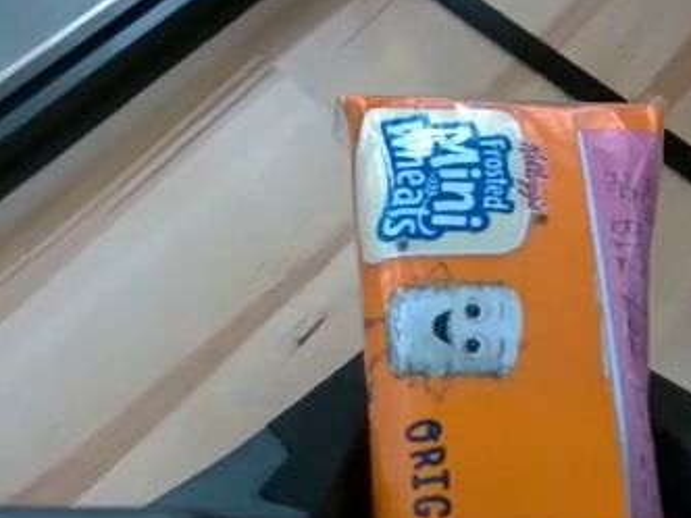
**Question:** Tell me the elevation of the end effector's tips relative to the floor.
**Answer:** 8.5 cm

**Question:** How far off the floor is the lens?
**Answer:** 19.4 cm

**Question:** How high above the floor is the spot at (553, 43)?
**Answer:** 0.0 cm

